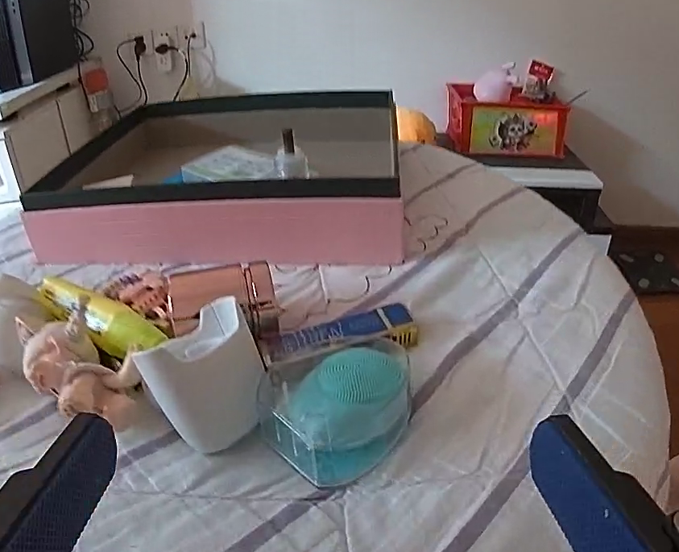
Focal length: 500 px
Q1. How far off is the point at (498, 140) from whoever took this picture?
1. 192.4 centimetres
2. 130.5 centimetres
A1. 2

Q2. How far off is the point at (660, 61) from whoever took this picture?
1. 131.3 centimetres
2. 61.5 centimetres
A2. 1

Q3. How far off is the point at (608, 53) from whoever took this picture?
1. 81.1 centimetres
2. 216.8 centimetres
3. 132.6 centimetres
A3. 3

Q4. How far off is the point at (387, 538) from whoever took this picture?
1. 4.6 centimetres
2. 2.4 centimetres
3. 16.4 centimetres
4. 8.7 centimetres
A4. 3

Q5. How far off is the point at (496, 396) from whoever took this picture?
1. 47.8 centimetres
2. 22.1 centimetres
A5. 2

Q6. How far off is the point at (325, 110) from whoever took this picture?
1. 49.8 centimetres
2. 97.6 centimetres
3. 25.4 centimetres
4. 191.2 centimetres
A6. 1

